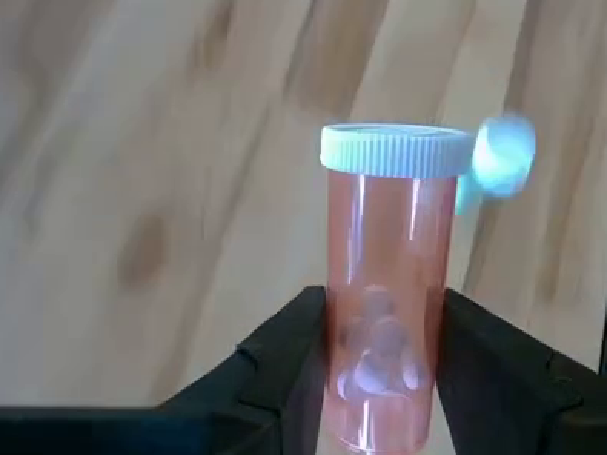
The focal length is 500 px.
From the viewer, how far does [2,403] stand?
0.20m

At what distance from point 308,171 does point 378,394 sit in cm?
17.6

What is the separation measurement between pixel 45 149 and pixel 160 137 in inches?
1.95

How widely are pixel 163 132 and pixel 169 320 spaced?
89 mm

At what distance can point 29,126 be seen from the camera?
232 millimetres

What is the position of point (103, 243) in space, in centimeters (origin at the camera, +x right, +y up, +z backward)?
(-8.8, -0.7, -22.7)

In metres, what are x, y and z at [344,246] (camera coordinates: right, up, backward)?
(0.008, -0.004, -0.091)

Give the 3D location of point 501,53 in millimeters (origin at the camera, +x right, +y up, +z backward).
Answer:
(126, 111, -306)

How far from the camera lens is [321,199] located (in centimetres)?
25.5

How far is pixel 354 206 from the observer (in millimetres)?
87

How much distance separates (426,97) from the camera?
285 millimetres

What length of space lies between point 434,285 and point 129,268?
0.557ft

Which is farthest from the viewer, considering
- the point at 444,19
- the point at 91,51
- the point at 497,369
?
the point at 444,19

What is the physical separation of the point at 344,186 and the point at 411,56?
22.9 cm

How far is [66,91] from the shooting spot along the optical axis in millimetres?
239

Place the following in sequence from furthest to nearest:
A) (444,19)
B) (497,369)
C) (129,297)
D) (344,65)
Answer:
(444,19)
(344,65)
(129,297)
(497,369)

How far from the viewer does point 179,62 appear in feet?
0.84

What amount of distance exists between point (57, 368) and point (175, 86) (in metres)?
0.14

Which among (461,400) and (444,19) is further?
(444,19)

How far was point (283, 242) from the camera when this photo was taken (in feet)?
0.81

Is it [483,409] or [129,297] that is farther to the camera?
[129,297]

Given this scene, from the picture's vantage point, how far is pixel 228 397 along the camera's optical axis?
6.1 cm

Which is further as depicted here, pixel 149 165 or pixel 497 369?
pixel 149 165
